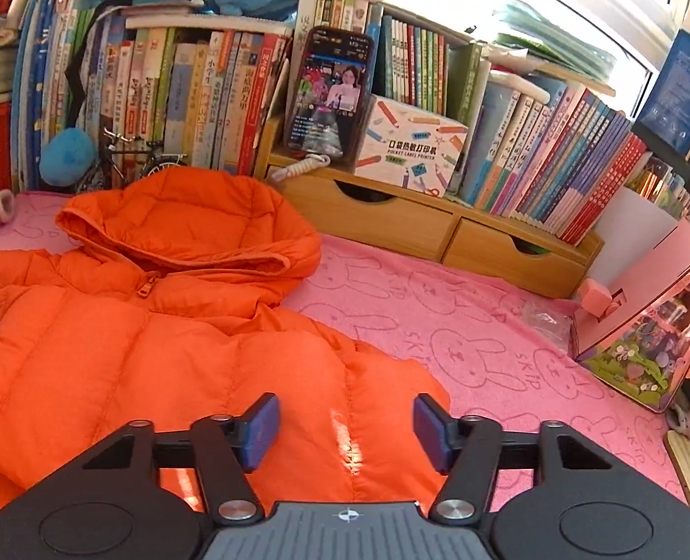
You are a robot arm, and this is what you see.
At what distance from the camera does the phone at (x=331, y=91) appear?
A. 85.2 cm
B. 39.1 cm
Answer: B
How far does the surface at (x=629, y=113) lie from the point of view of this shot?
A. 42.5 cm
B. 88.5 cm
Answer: A
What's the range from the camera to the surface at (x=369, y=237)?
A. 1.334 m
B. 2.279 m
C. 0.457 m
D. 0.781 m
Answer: C
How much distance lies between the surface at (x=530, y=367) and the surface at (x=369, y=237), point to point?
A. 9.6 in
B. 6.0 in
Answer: A
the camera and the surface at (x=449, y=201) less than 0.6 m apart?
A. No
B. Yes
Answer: B
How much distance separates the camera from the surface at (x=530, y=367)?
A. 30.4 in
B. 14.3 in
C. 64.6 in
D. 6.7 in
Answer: B
